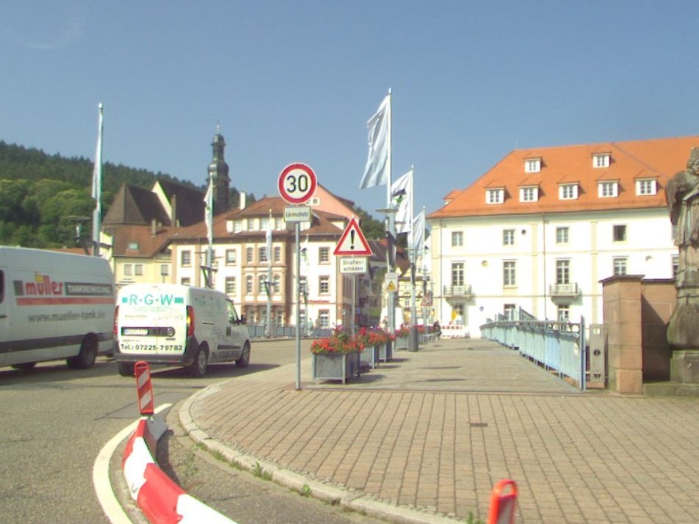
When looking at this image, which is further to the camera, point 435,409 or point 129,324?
point 129,324

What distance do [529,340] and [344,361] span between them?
8.99 metres

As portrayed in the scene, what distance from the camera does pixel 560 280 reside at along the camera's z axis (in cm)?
6878

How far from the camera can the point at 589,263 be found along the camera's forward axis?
61.1m

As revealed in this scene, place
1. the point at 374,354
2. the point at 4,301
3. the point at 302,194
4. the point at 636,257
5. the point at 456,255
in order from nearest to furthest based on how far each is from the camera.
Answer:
the point at 302,194, the point at 4,301, the point at 374,354, the point at 636,257, the point at 456,255

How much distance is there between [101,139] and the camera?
26486 millimetres

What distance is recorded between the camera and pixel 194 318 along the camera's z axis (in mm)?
14147

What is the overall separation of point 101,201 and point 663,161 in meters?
53.3

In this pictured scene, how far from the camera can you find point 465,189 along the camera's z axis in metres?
68.0

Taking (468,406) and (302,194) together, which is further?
(302,194)

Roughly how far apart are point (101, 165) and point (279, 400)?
63.4 feet

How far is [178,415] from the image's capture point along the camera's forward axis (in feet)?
30.2

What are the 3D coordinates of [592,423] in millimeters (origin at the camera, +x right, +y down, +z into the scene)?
(2742, 1756, 8170)

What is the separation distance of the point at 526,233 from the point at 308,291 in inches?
770

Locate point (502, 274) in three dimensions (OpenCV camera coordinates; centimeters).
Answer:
(1334, 101, 6334)

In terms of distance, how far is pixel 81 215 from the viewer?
81.0ft

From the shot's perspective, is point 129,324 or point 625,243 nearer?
point 129,324

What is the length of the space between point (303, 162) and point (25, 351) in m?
7.46

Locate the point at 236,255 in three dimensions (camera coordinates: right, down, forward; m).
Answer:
(-12.42, -0.66, 78.98)

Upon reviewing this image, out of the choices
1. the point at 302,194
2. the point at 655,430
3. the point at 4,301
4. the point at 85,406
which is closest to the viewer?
the point at 655,430

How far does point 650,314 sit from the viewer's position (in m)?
11.0

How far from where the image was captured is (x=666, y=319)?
10.9m

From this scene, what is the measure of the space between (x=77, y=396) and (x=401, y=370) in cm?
660
